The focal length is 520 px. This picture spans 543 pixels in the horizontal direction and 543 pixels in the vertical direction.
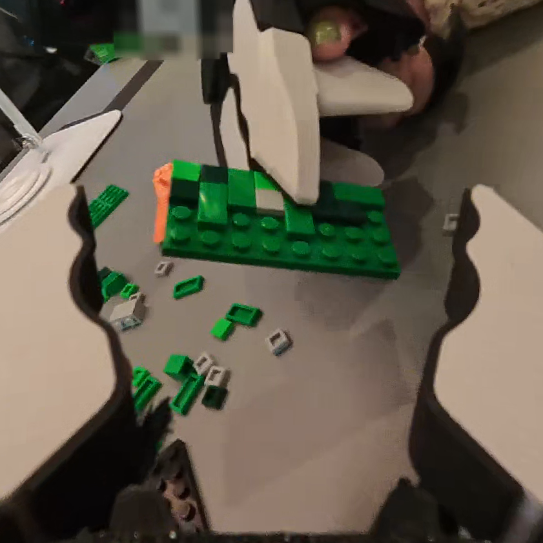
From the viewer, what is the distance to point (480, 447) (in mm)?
68

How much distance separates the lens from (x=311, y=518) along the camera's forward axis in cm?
15.9

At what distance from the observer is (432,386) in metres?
0.075

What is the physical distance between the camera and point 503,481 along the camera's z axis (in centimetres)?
6.5

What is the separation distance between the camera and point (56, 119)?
0.641 m

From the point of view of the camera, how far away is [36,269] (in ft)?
0.309

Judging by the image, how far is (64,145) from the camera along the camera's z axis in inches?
20.91

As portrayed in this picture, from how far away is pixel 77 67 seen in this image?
11.455 feet
